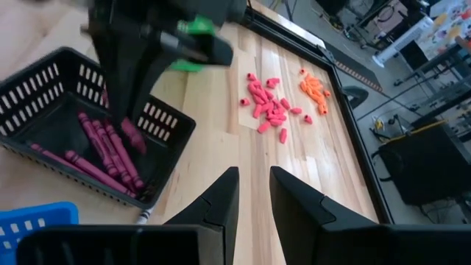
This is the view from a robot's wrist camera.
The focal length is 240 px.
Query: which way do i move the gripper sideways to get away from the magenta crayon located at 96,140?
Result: right
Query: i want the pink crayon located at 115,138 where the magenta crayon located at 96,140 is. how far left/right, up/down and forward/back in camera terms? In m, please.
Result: left 0.014, then down 0.002, then back 0.013
